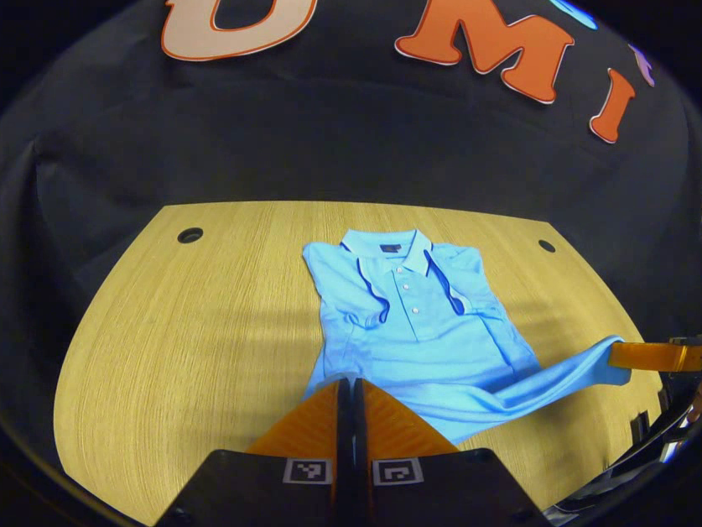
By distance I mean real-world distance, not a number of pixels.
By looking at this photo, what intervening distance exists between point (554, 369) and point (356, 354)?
26.2 centimetres

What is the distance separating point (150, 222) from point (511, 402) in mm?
784

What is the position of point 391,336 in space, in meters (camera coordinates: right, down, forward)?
(0.053, 0.109, 0.340)

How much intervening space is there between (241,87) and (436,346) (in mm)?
563

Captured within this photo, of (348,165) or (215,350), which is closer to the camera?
(215,350)

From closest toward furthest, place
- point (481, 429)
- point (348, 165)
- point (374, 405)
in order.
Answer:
point (374, 405)
point (481, 429)
point (348, 165)

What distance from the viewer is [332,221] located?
570 millimetres

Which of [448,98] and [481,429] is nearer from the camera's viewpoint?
[481,429]

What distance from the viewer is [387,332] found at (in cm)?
34.5

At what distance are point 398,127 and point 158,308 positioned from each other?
1.786 ft

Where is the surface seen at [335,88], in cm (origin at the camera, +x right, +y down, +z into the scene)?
(-2.6, -34.2, 36.9)

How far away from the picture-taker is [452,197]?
0.599 meters

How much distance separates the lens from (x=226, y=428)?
217mm

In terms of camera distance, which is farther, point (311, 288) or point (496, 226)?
point (496, 226)

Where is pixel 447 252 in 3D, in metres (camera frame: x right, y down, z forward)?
(0.185, -0.026, 0.493)

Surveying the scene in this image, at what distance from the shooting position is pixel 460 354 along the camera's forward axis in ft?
1.053

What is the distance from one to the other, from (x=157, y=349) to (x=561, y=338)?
636 millimetres

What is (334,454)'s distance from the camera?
0.071 metres

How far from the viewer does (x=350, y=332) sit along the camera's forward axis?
0.333m

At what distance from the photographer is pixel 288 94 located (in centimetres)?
37.0

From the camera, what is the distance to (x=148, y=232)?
486 mm

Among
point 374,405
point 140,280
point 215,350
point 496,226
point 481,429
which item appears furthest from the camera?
point 496,226

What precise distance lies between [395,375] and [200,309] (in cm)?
29.0
